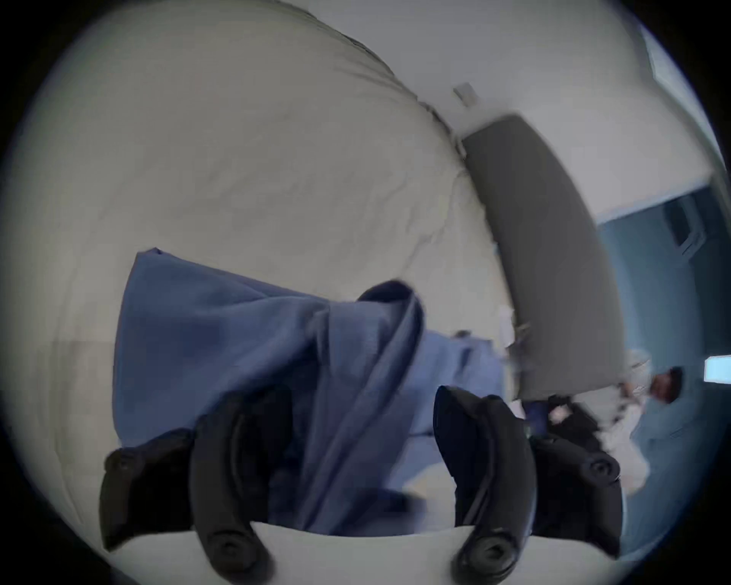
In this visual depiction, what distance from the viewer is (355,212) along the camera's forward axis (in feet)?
0.648

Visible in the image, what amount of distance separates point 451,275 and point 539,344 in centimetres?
61.0

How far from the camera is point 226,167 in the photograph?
11.3cm

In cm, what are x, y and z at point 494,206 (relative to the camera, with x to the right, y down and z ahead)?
(62.2, -41.8, 87.5)

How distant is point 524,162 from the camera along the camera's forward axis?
0.770 meters

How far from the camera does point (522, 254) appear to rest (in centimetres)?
74.2

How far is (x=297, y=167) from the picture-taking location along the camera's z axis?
15.7cm

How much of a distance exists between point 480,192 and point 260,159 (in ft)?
3.728

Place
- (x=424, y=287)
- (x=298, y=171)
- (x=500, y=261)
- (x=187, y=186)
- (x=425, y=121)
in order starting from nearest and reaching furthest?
1. (x=187, y=186)
2. (x=298, y=171)
3. (x=424, y=287)
4. (x=425, y=121)
5. (x=500, y=261)

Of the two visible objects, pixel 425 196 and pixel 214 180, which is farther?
pixel 425 196

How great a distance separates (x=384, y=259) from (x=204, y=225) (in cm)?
16.1

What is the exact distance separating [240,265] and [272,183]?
7.0 cm

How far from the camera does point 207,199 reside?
0.101 metres

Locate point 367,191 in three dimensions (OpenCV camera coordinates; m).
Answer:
(0.002, -0.111, 0.219)

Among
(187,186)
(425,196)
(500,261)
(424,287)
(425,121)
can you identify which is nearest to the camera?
(187,186)

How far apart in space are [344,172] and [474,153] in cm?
126.1

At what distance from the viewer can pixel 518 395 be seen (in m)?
0.624

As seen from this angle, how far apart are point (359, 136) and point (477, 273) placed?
1.364 ft

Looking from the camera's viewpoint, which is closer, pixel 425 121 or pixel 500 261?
pixel 425 121

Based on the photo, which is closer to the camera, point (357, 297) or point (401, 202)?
point (357, 297)

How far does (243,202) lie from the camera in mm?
119

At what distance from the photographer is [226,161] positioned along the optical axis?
11.3cm

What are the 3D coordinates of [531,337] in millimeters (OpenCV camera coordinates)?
(623, 165, 649)
